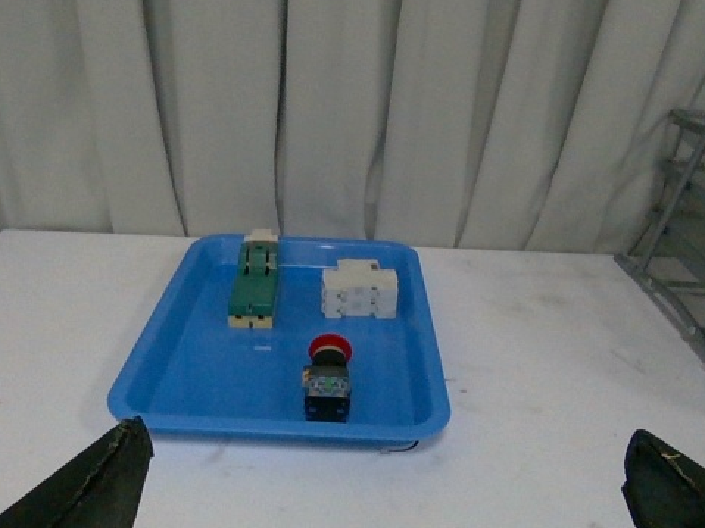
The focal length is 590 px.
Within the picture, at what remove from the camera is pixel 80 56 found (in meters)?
0.63

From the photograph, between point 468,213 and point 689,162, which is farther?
point 468,213

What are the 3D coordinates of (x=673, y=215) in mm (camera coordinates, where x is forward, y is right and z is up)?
(658, 349, 52)

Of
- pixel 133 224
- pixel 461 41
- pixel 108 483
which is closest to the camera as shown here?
pixel 108 483

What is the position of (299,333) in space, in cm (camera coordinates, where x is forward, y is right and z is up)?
(57.8, -5.3, -6.9)

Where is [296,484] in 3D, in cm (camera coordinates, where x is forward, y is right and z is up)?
(41.1, -4.0, -15.8)

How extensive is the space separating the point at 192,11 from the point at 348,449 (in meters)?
0.45

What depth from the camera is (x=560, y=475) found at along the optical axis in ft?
1.42

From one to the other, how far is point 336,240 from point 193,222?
0.18 metres

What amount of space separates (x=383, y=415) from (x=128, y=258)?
0.39 m

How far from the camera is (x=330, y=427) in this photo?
0.43 meters

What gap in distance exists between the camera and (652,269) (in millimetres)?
712

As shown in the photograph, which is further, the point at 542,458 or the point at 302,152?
the point at 302,152

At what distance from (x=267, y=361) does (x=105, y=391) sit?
0.469 feet

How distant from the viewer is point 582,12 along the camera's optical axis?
61.8 cm

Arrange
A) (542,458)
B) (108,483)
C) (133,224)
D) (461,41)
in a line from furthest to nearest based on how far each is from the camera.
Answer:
(133,224)
(461,41)
(542,458)
(108,483)

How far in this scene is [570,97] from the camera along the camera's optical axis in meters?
0.66

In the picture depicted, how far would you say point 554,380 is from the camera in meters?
0.53

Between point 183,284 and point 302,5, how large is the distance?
11.99 inches

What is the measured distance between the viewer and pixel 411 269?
25.52 inches

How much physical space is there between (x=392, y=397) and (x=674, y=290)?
1.256ft

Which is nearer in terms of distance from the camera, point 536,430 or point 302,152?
point 536,430

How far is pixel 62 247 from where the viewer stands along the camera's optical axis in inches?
27.85
